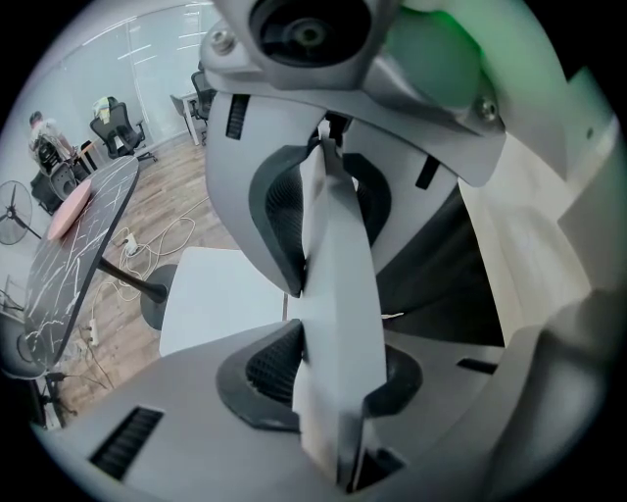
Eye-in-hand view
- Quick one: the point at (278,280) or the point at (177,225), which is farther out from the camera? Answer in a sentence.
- It would be the point at (177,225).
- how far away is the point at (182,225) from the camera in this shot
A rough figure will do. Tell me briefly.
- About 920 mm from the camera.
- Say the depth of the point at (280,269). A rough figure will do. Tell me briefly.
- Depth: 93 mm.
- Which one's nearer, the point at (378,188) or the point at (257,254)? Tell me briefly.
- Going with the point at (378,188).
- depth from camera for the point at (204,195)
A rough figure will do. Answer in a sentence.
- That's 1088 mm.
